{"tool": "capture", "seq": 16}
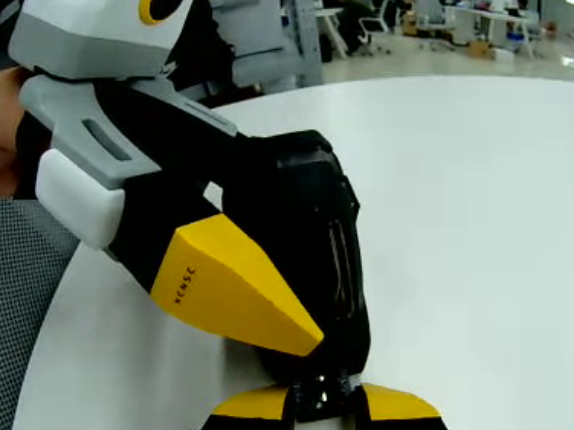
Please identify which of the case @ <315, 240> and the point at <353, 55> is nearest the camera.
case @ <315, 240>

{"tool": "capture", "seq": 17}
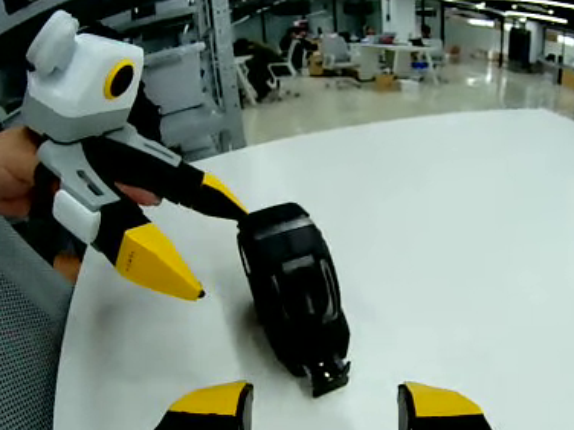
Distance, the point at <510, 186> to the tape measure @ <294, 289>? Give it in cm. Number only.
32.6

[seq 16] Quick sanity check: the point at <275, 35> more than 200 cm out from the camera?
no

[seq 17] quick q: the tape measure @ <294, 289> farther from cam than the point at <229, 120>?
no

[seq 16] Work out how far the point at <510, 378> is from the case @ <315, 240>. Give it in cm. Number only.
10.8

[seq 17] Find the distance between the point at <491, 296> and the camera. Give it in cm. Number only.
20.3

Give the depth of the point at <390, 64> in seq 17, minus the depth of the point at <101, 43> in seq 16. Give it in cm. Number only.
424.8

